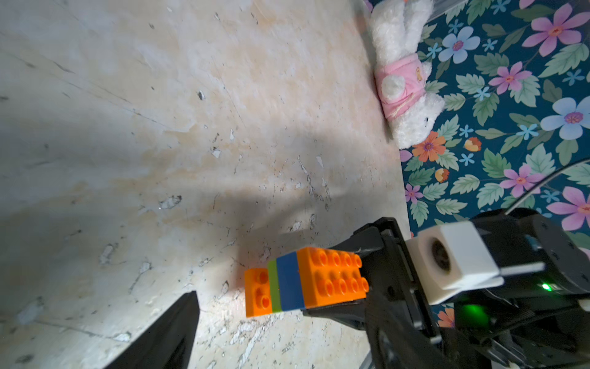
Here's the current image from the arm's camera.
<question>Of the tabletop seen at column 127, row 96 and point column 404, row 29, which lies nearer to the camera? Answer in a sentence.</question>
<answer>The tabletop seen at column 127, row 96 is closer.</answer>
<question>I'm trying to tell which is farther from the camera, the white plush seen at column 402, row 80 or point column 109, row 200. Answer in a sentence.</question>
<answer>The white plush seen at column 402, row 80 is deeper.</answer>
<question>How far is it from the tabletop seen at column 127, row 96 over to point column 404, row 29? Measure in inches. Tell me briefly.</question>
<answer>Best guess: 22.0 inches.</answer>
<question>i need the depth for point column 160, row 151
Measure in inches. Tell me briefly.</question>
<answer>Looks like 5.8 inches.</answer>
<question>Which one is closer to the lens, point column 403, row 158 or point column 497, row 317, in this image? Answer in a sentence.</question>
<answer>Point column 497, row 317 is closer to the camera.</answer>
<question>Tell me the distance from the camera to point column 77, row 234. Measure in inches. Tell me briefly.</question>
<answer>Looks like 4.4 inches.</answer>
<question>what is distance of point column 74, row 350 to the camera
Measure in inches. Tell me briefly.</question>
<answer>Around 4.2 inches.</answer>
